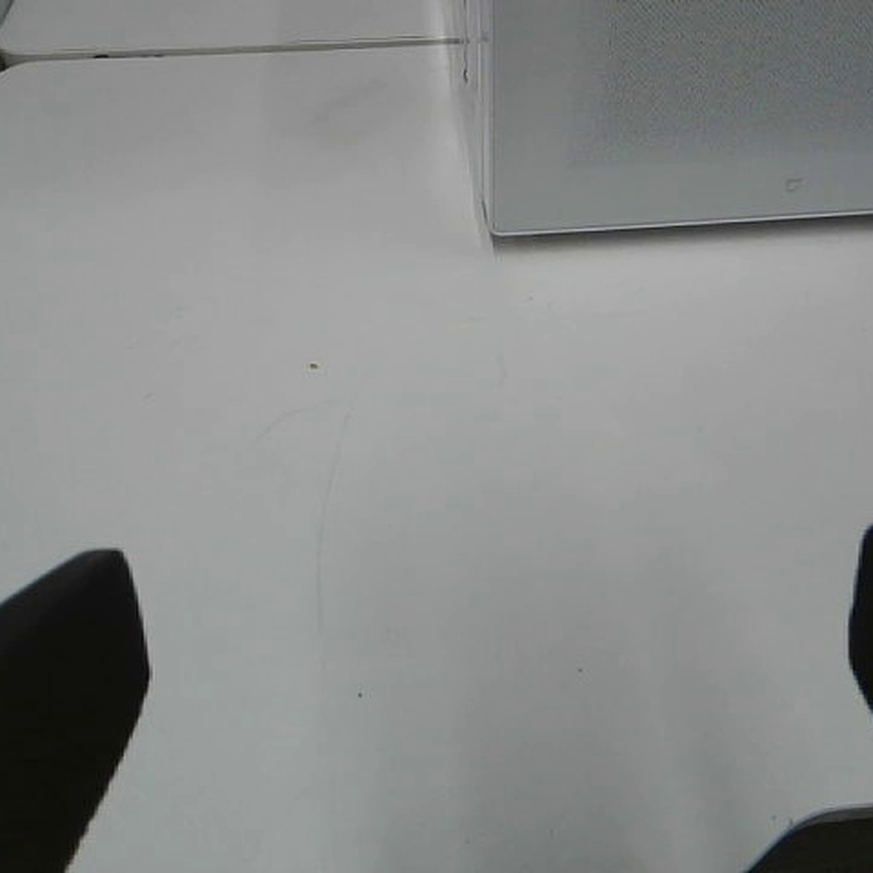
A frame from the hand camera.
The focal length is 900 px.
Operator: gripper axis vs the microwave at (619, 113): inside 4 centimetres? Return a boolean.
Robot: False
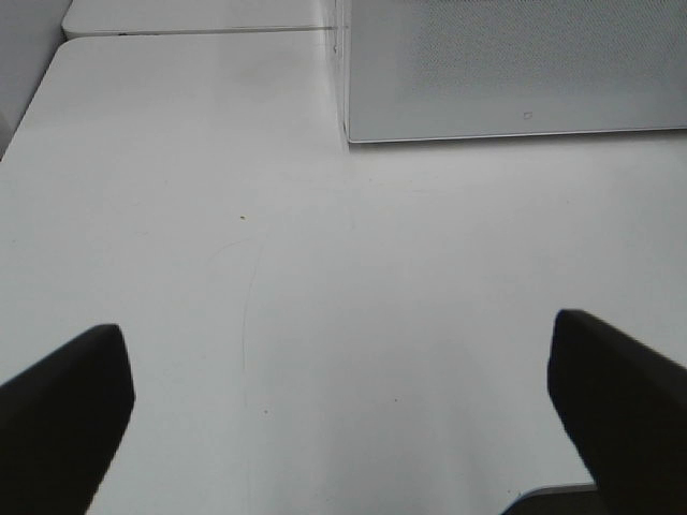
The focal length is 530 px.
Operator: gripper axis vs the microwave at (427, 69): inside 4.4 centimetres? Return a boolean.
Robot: False
